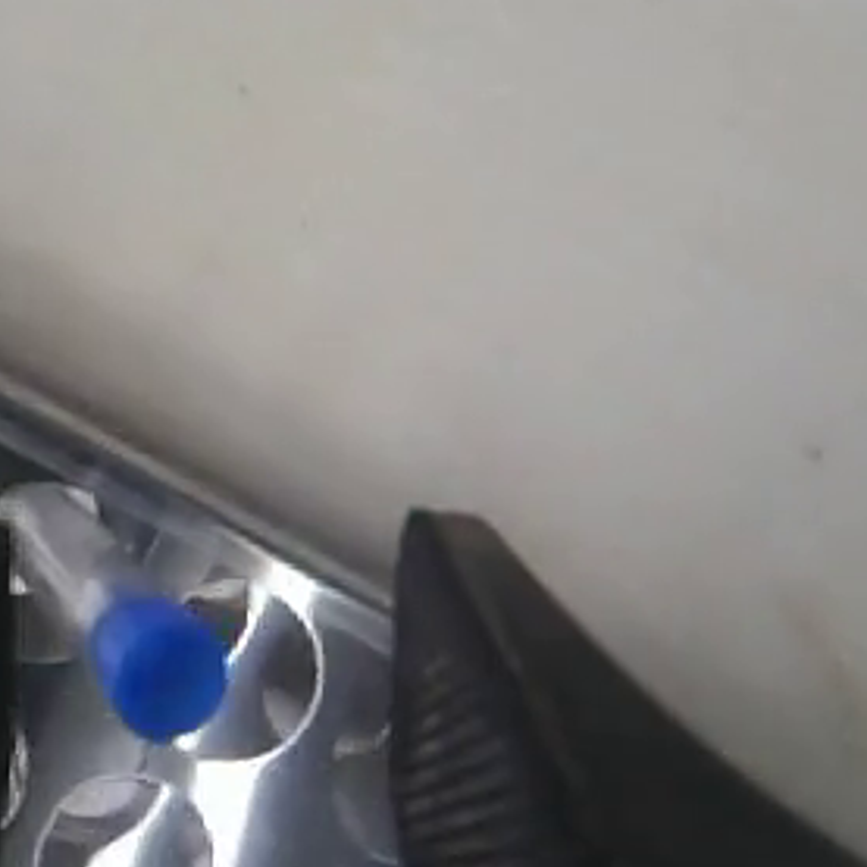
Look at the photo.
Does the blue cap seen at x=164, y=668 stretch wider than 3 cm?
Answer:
no
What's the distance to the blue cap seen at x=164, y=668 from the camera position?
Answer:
Somewhere near 15.0 cm.
